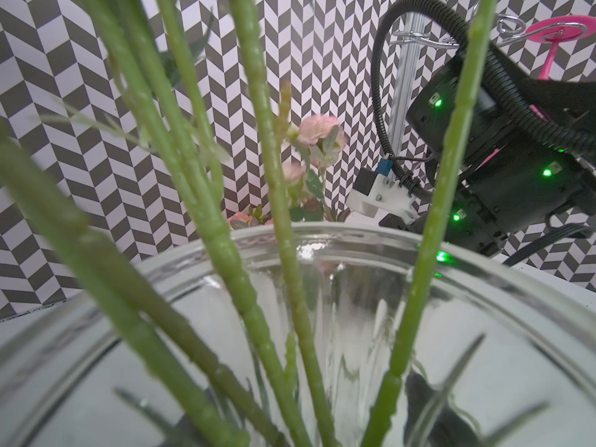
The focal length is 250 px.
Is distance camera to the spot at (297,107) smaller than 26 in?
Yes.
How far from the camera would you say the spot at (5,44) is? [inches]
10.6 in.
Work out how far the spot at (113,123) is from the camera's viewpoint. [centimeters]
34.4 cm.
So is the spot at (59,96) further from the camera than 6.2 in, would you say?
Yes.
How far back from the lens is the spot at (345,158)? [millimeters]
651 mm.
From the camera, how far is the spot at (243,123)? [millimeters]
457 mm.
